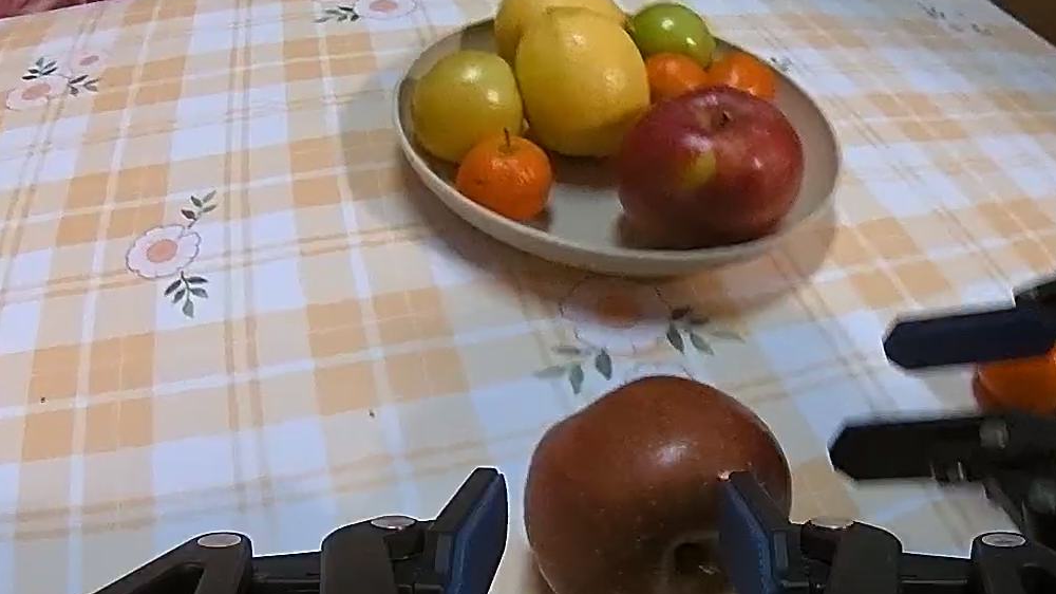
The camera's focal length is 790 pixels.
Operator: Which way does the red apple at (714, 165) travel if it's shoved inward, toward the photo's middle, right or left?
Robot: left
Operator: Is a leftward sweep from the image centre the one that risks meeting the red apple?
Robot: no
